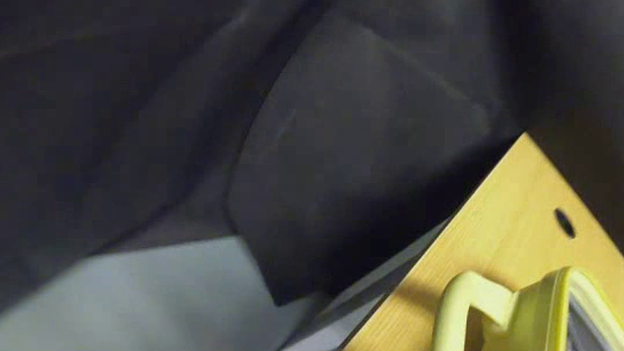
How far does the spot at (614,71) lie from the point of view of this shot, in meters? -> It's 0.418 m away.
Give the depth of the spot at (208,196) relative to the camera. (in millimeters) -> It's 853 mm away.
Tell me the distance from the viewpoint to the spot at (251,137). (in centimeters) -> It's roughly 78.1 cm from the lens.
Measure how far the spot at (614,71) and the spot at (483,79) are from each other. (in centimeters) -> About 23.6 cm.
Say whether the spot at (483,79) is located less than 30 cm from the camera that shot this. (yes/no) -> No
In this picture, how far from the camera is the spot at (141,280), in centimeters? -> 86.7 cm from the camera.
